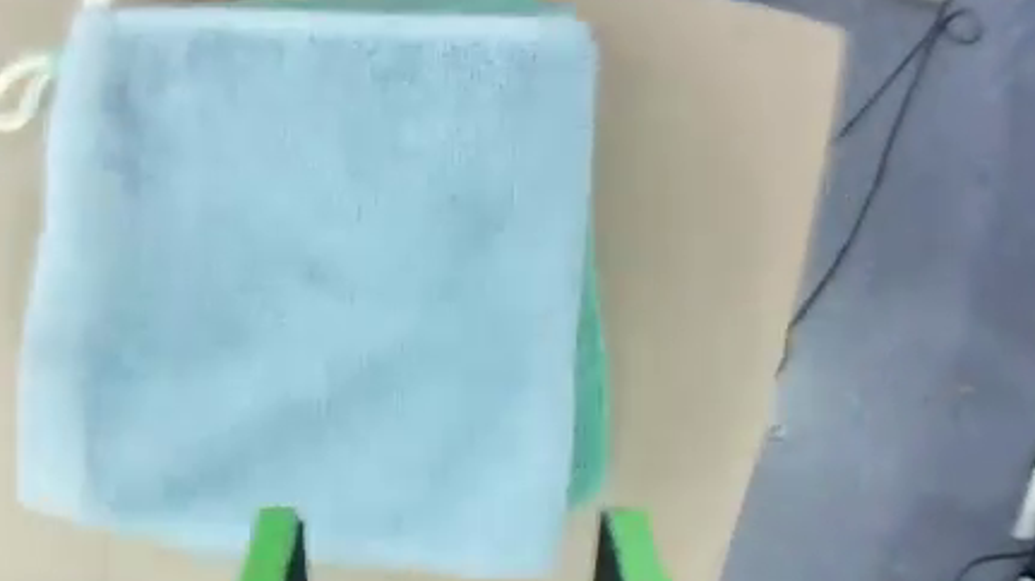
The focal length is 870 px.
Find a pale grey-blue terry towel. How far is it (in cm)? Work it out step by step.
Location: (308, 272)
Endpoints: (38, 260), (579, 300)
Size in pixels = sqrt((579 - 38)^2 + (300 - 260)^2) = 542 px
Real size: about 18.3 cm
Depth = focal length * real size / size in pixels = 870 * 18.3 / 542 = 29.4 cm
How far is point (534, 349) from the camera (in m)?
0.282
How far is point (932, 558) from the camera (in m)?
1.261
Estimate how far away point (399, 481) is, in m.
0.291
